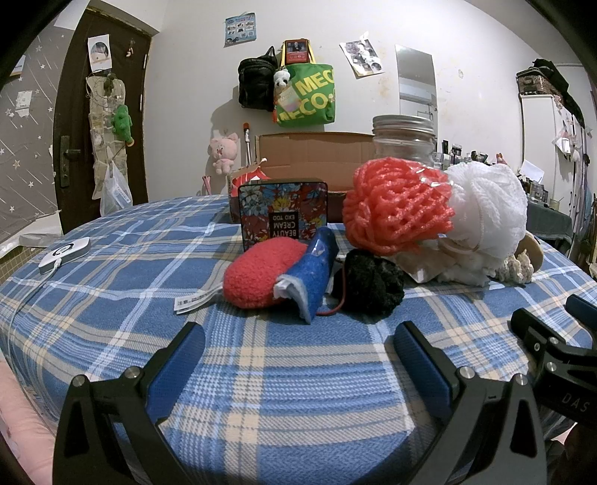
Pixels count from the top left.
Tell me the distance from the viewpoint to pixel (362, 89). around 1087 millimeters
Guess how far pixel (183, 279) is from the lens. around 161 millimeters
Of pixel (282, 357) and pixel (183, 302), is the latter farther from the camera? yes
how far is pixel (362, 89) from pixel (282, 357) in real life around 1525 millimeters
